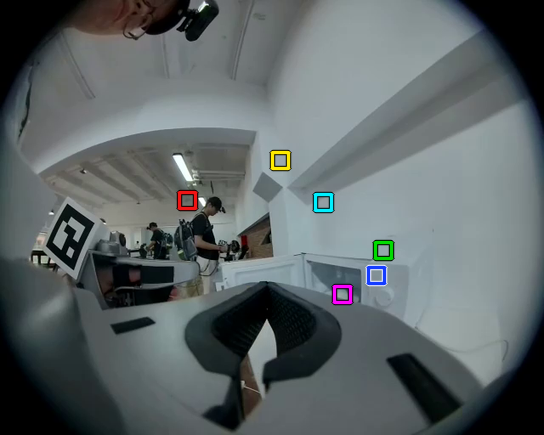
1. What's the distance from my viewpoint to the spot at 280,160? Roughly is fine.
About 1.03 meters
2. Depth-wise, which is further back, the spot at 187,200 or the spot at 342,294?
The spot at 187,200
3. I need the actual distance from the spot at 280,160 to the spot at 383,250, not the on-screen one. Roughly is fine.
About 0.96 meters
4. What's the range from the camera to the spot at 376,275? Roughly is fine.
About 0.25 meters
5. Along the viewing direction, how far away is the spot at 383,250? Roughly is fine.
About 0.45 meters
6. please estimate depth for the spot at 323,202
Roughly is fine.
About 0.84 meters
